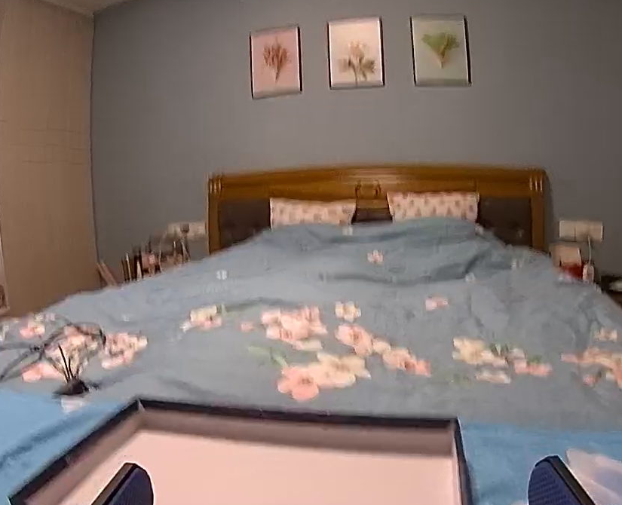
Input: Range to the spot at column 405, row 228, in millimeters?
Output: ~2036 millimeters
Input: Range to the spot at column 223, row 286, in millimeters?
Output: ~1271 millimeters
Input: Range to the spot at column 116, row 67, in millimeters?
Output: ~2766 millimeters
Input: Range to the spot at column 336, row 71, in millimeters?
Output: ~2411 millimeters
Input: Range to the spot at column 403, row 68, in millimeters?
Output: ~2314 millimeters
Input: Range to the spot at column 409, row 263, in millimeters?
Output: ~1767 millimeters
